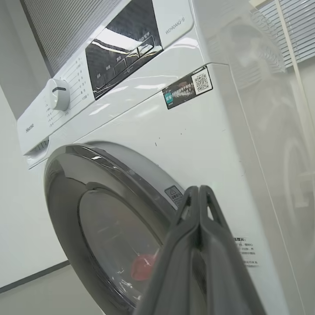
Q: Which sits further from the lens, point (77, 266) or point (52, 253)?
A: point (52, 253)
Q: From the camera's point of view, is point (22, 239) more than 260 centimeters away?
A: No
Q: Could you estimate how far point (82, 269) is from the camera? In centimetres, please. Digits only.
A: 54.5
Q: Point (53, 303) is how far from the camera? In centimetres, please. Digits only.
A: 130.7
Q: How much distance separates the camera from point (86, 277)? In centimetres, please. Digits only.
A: 54.5
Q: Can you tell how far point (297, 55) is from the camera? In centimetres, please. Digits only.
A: 83.6
